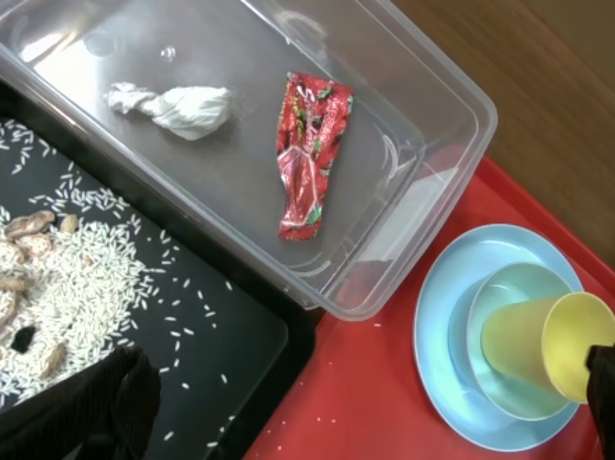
[request] Before I do anything, I need to know how wide the red wrapper is. Use centimeters. A rough figure will do.
[reply] 4
[request] What's the depth to the red tray near (355, 413) (centimeters)? A rough figure will do.
[reply] 34
